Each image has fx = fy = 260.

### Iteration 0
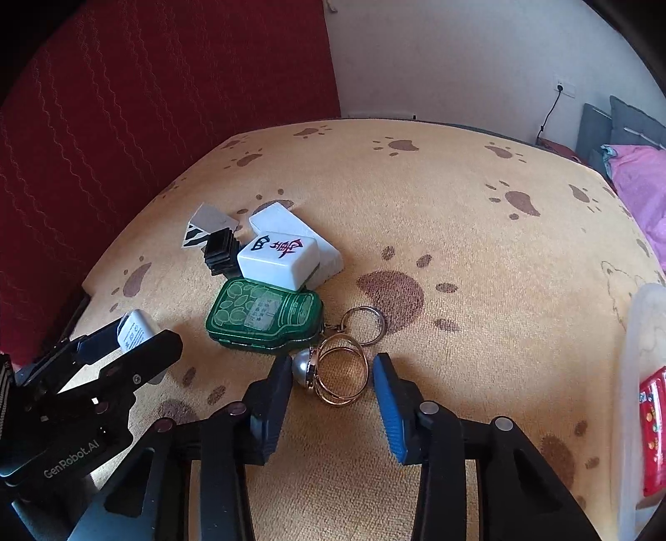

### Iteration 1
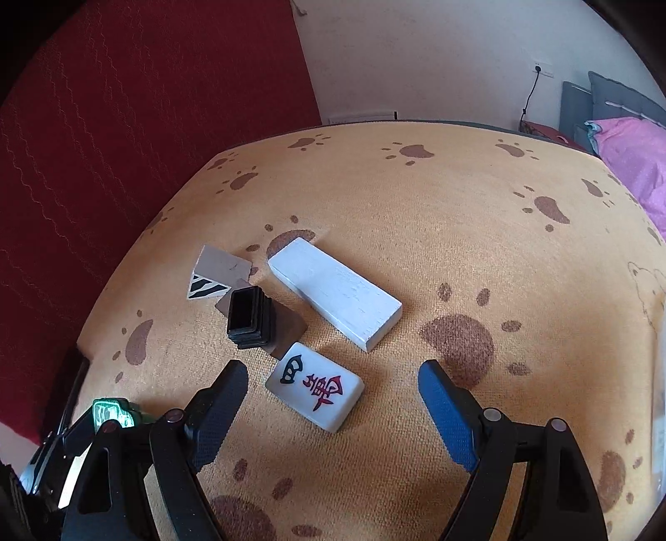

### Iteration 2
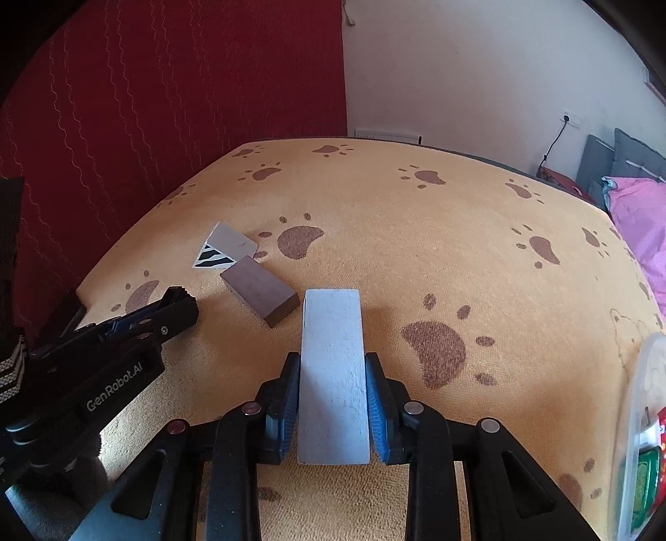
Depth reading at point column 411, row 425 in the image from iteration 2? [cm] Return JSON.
{"value_cm": 6.9}
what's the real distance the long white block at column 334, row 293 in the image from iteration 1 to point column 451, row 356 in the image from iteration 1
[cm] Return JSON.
{"value_cm": 7.3}
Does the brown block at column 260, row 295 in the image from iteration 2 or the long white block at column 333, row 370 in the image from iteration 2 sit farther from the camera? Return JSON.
{"value": "brown block"}
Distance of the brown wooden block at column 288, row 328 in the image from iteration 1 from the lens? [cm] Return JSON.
{"value_cm": 13.7}
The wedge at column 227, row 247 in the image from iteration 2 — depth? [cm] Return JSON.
{"value_cm": 19.0}
